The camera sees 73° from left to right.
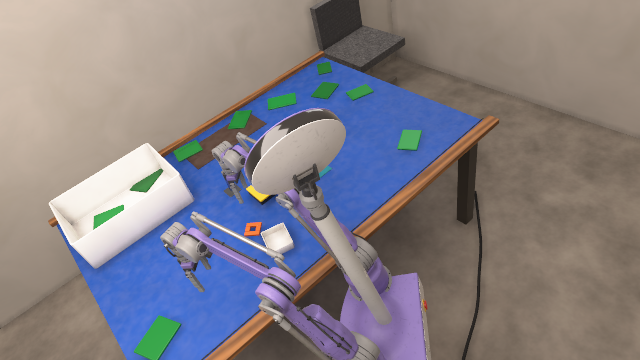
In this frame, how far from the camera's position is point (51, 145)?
2.536 m

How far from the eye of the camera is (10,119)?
92.30 inches

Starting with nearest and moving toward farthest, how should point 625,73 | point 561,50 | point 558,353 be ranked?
point 558,353
point 625,73
point 561,50

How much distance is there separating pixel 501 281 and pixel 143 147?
205.2 centimetres

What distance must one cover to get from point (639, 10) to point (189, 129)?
9.355 ft

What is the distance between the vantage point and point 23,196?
2.559m

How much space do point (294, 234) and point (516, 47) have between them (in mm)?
2311

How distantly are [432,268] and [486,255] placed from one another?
1.034 feet

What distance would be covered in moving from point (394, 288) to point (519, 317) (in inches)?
39.40

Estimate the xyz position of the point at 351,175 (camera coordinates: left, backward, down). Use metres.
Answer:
(-0.152, -2.098, -0.022)

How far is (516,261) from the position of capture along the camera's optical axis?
7.933ft

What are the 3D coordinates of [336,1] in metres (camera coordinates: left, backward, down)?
(-0.126, -3.309, -1.358)

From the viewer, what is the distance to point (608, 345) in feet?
6.637

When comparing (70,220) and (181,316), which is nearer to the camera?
(181,316)

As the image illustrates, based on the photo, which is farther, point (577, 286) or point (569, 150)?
point (569, 150)

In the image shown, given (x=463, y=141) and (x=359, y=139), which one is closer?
(x=463, y=141)

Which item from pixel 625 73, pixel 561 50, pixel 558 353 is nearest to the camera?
pixel 558 353

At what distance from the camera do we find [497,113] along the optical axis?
10.886 feet

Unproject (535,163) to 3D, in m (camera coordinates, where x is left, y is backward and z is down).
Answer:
(-1.433, -2.891, -0.110)

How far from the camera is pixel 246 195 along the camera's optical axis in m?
2.149

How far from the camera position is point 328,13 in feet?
10.857

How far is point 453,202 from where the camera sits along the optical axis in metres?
2.799

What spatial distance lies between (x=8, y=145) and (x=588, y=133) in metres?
3.609
